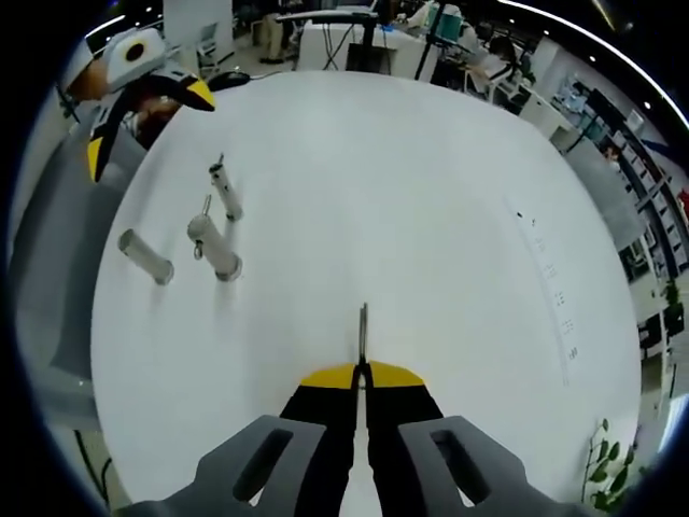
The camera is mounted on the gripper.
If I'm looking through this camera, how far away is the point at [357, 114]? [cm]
Approximately 31.6 centimeters
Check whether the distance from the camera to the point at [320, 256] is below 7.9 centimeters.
No
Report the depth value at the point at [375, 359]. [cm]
Approximately 16.5 centimeters
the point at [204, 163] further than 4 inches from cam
Yes
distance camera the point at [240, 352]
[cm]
Approximately 15.0 centimeters
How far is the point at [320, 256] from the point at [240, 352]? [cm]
Approximately 10.5 centimeters
